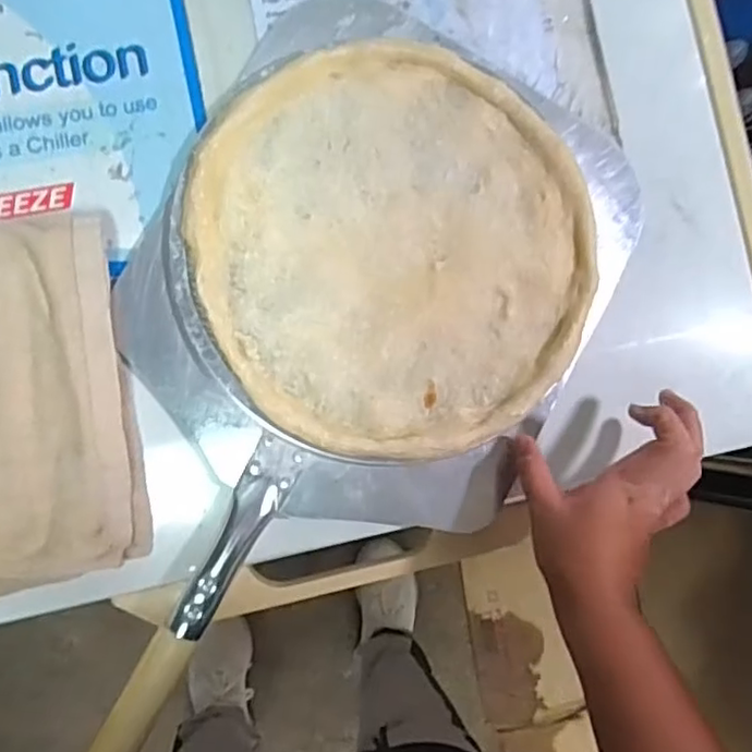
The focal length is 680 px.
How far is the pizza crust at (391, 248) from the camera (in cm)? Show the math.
Endpoints: (180, 226), (596, 226)
True size ≈ 28.7 cm
Size in pixels = 596 - 180 = 416 px
Depth = focal length × true size / size in pixels = 680 × 28.7 / 416 = 46.9 cm
